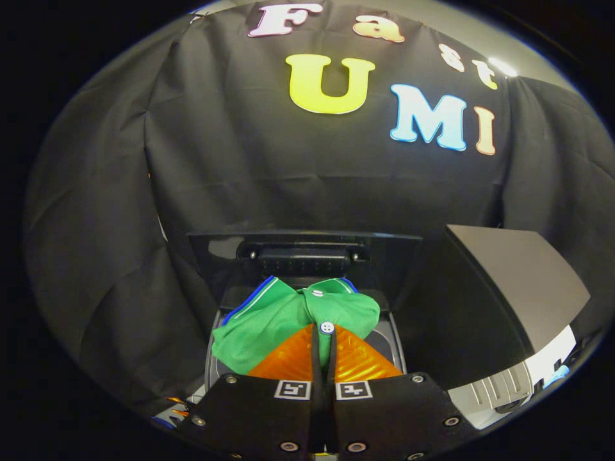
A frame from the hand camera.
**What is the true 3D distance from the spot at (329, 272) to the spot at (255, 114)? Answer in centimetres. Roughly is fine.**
Around 64 cm, point to point.

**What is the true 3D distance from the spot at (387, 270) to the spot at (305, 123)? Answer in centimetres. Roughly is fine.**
Around 63 cm, point to point.

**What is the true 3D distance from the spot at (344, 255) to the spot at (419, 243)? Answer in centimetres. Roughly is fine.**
Around 13 cm, point to point.

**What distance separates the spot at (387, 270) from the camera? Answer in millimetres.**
About 337 mm from the camera.

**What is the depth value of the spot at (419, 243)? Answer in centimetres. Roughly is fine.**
Looks like 31 cm.

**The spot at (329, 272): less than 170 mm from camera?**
No

